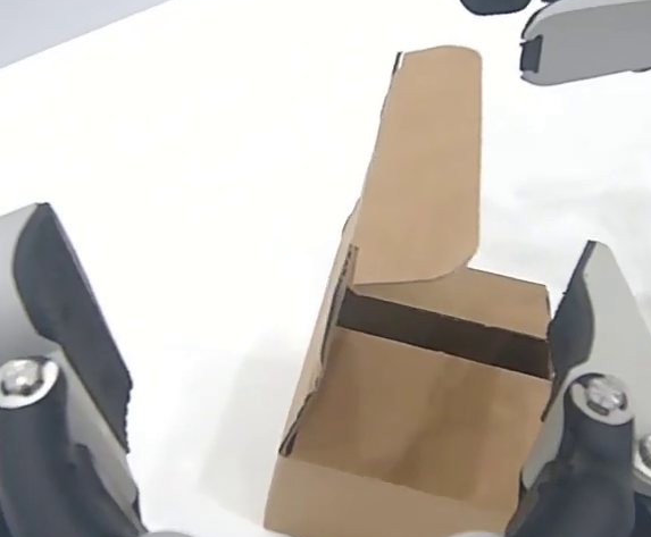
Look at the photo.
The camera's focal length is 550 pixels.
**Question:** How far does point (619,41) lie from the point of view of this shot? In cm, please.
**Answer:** 14.1 centimeters

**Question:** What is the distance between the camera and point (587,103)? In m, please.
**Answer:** 0.435 meters

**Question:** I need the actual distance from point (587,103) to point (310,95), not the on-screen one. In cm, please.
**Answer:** 23.2 centimeters

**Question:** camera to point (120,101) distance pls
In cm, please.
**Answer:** 34.6 centimeters

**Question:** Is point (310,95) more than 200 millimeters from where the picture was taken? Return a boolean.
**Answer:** true

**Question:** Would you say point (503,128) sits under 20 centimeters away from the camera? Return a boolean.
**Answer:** false

